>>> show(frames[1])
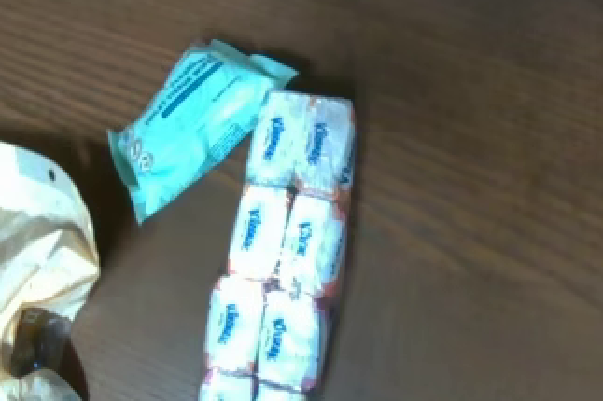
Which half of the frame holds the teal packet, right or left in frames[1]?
Left
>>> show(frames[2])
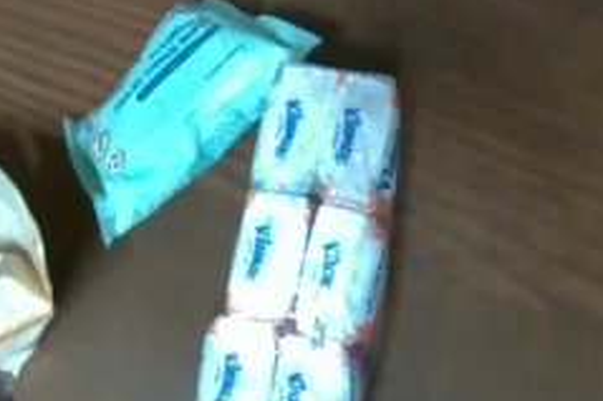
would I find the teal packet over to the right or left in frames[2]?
Left
